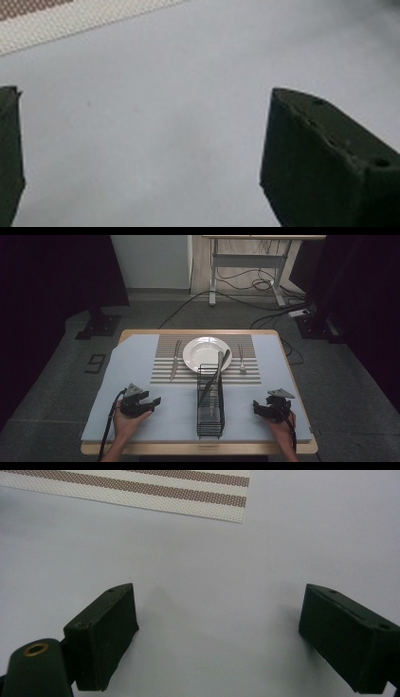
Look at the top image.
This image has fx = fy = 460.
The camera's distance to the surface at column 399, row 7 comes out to 229 mm.
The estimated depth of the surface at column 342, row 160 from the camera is 81 mm.
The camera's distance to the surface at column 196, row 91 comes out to 162 mm.
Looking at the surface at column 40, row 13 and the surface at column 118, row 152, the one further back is the surface at column 40, row 13.
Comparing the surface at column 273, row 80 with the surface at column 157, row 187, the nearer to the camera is the surface at column 157, row 187.
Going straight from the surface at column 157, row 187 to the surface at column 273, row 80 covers 66 mm.
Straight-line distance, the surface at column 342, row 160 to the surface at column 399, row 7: 171 mm.
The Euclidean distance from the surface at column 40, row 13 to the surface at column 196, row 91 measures 63 mm.
